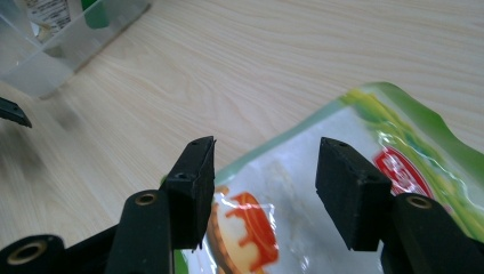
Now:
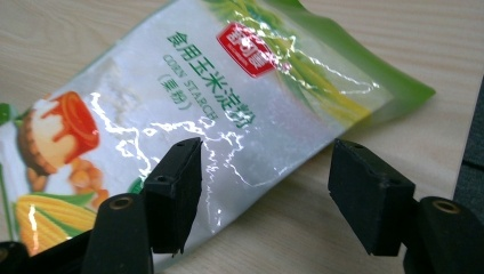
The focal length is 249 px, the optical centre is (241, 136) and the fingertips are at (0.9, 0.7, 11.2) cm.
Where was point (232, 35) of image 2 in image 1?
[388, 161]
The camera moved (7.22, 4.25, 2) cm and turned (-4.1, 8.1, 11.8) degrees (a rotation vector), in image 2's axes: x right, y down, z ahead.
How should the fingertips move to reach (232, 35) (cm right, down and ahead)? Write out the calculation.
Match in image 1: (388, 161)
Lens distortion: small
With the camera's turn undone = (388, 161) rotated by (4.1, -8.1, -11.8) degrees = (344, 117)
Parallax in x = 344 - 232 = 112 px
Pixels from centre = 344 - 241 = 103 px
Depth = (focal length × move right - pixels from centre × move ahead) / parallax = (249 × 7.22 - 103 × 2) / 112 = (1797.78 - 206) / 112 = 1591.78 / 112 = 14.2 cm
Right of the camera = (x - centre x) × depth / focal length = (232 - 241) × 14.2 / 249 = -0.5 cm
Down from the camera = (y - centre y) × depth / focal length = (35 - 136) × 14.2 / 249 = -5.8 cm
From the fingertips = (right, down, depth) - fingertips = (-0.5, -5.8, 14.2) - (0.9, 0.7, 11.2) = (-1.4, -6.5, 3.0) cm
Would closing now pinch that exact spot? no
